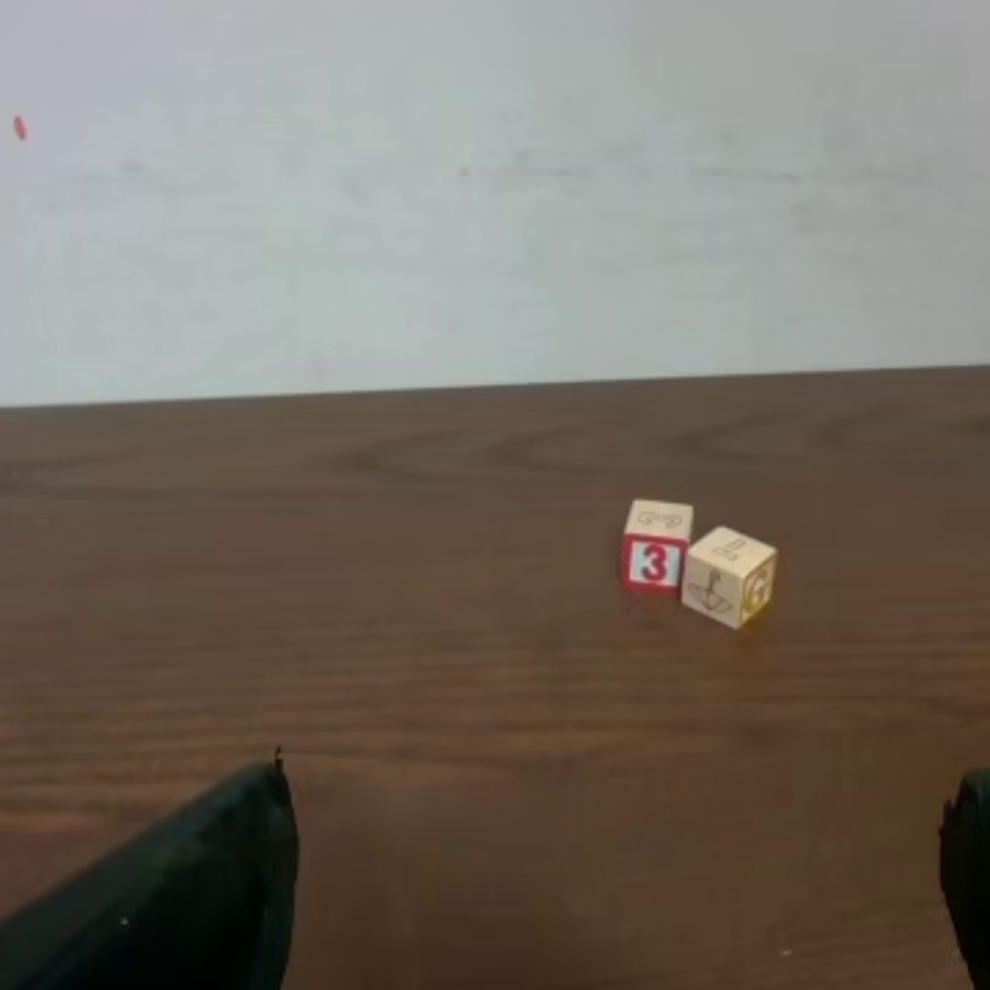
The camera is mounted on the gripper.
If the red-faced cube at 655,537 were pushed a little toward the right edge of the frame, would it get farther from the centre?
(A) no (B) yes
B
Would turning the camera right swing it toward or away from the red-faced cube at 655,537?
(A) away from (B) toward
B
